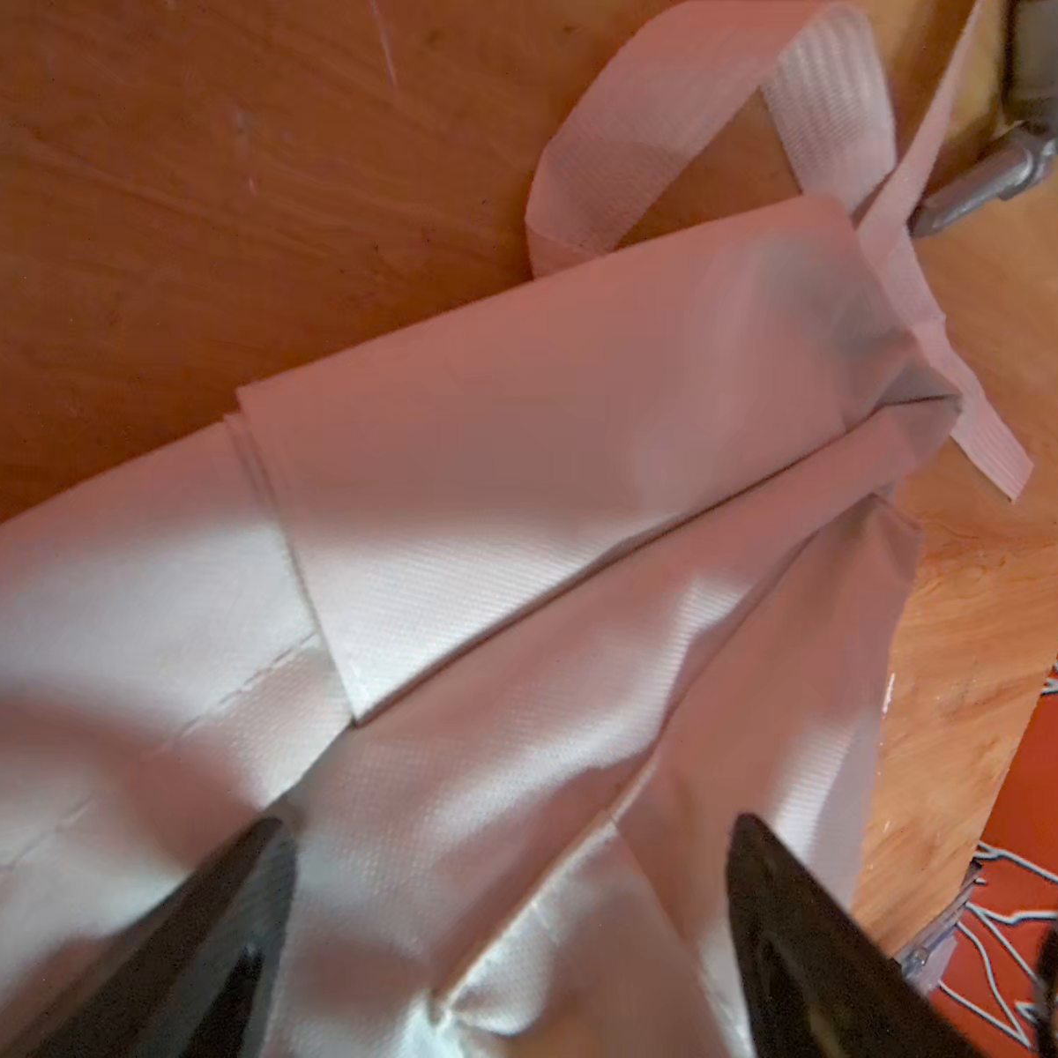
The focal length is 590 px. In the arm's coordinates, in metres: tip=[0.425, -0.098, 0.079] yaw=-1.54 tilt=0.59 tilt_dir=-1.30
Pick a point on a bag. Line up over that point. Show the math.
Bag: at (495, 604)
Going straight down, the gripper lands at: (458, 794)
Error right in the picture ~ 0.014 m
Error up in the picture ~ 0.028 m
Picture right, in the arm's axes = (cos(yaw), sin(yaw)) = (cos(-1.54), sin(-1.54)) = (0.031, -1.000)
Picture up, in the arm's axes = (-sin(yaw), cos(yaw)) = (1.000, 0.031)
Move = error right * picture right + error up * picture up = 0.014 * (0.031, -1.000) + 0.028 * (1.000, 0.031) = (0.028, -0.013) m
Goal = tip + move = (0.425, -0.098) + (0.028, -0.013) = (0.453, -0.111) m
Distance to move = sqrt(0.028**2 + (-0.013)**2) = 0.031 m
Lined up before moving (within 0.02 m)? 0.031 >= 0.02, so no
